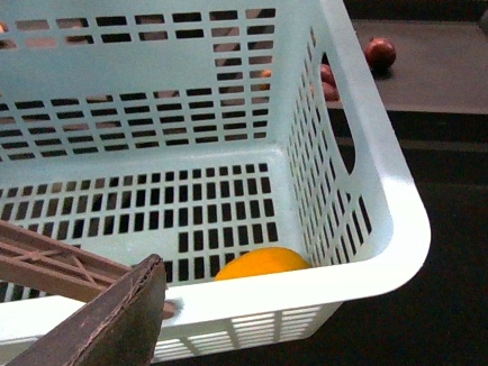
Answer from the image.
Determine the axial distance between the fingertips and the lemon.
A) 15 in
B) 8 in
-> B)
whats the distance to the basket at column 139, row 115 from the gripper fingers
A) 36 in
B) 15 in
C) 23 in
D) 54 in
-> B)
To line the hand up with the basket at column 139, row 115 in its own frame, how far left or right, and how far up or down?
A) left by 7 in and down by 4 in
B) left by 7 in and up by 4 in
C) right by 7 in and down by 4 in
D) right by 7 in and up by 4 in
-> A)
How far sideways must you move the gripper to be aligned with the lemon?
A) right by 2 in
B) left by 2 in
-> B)
